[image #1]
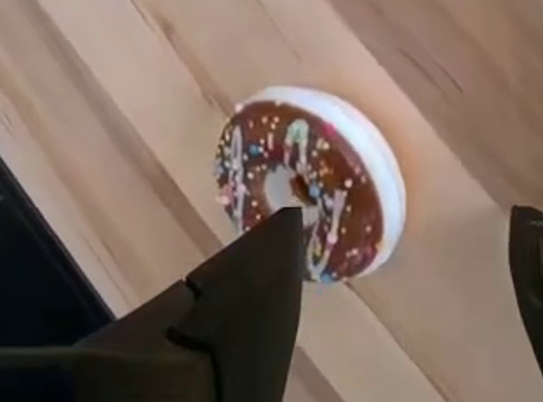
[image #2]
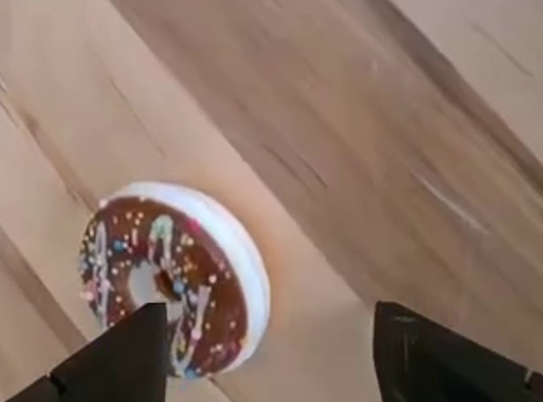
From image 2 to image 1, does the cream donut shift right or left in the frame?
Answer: right
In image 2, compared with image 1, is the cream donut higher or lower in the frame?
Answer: lower
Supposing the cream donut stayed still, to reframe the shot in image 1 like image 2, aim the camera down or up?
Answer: up
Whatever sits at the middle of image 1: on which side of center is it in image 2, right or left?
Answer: left
